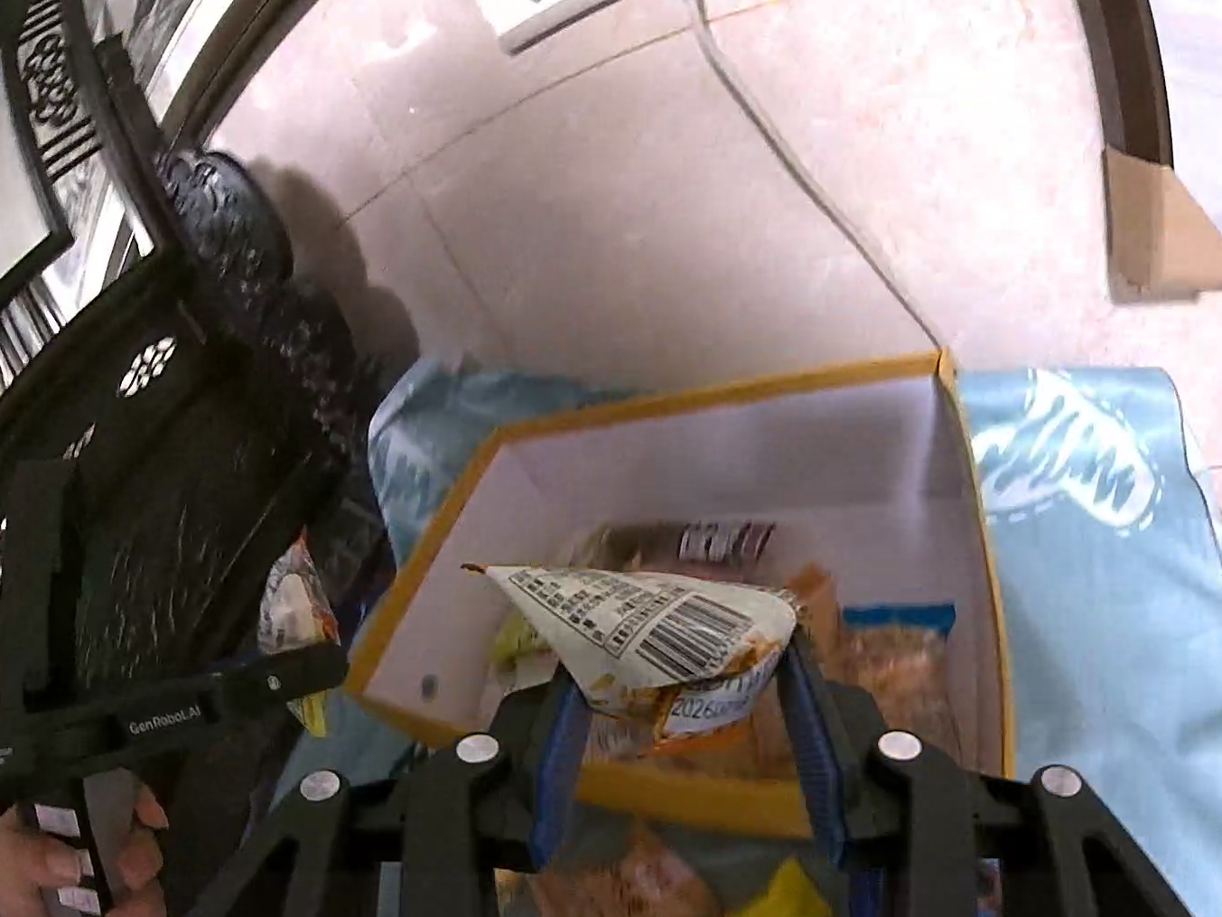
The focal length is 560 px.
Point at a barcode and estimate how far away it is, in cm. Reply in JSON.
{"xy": [689, 643], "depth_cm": 10.0}
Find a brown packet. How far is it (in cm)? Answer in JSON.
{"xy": [649, 892], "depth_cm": 22.0}
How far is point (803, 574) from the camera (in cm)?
24.1
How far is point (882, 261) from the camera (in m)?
0.319
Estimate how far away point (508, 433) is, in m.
0.400
